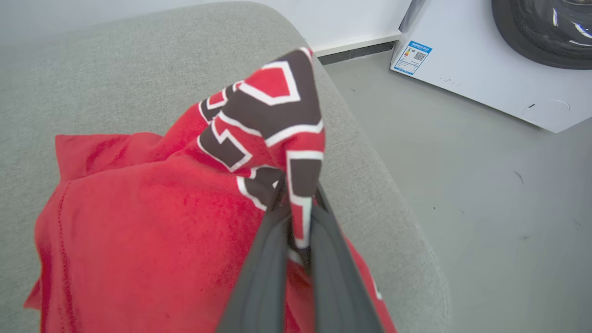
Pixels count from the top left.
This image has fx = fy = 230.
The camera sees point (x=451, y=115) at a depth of 70 centimeters.
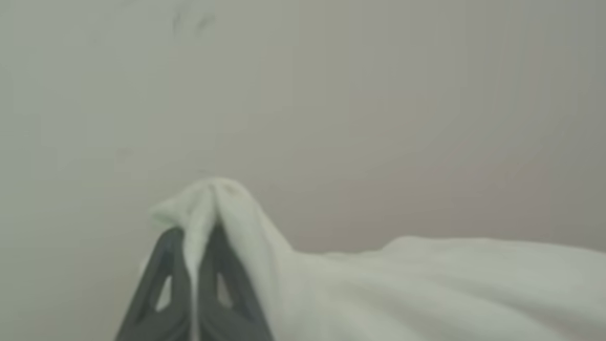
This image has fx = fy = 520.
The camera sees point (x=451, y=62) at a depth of 29 centimeters.
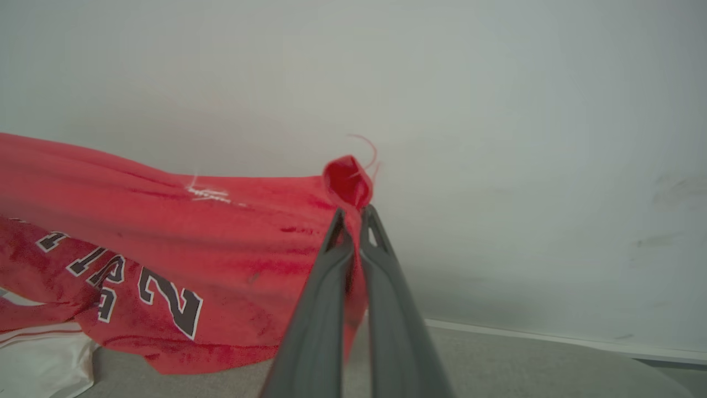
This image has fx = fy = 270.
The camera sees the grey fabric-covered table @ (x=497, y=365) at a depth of 25 centimeters.
